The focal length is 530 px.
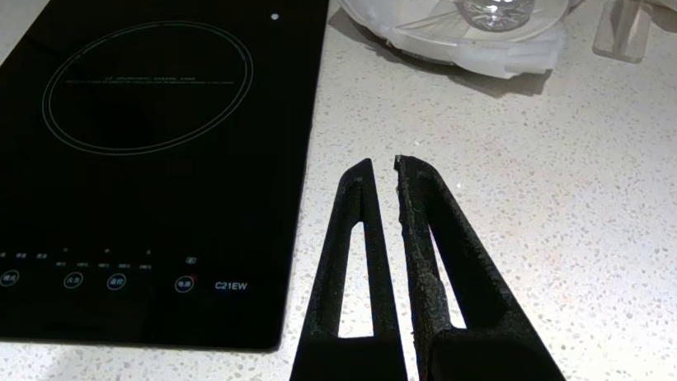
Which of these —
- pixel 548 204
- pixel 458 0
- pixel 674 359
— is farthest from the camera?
pixel 458 0

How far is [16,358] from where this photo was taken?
338mm

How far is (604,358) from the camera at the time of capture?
0.322 meters

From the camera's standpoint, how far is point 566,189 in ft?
1.332

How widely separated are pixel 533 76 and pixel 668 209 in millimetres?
169

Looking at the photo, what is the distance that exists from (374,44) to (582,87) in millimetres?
200

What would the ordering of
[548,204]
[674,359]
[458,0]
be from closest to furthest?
1. [674,359]
2. [548,204]
3. [458,0]

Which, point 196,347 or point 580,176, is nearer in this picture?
point 196,347

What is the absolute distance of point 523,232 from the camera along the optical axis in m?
0.382

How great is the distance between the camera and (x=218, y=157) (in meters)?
0.435

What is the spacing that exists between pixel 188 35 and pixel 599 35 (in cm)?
41.2

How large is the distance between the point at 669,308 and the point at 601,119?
0.177 meters

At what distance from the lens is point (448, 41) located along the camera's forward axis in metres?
0.470

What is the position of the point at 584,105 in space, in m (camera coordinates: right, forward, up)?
(0.217, 0.463, 0.075)

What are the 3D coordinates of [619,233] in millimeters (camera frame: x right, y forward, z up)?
(204, 379, -31)

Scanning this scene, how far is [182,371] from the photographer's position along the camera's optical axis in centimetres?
32.8

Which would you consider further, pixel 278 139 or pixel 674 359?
pixel 278 139

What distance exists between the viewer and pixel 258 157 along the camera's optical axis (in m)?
0.434

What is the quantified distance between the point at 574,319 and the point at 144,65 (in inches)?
17.06

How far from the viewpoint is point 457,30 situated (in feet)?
1.598

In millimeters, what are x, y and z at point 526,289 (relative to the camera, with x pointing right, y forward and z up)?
(126, 354, -66)

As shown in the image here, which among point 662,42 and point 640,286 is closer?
point 640,286

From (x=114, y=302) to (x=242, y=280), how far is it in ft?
0.279
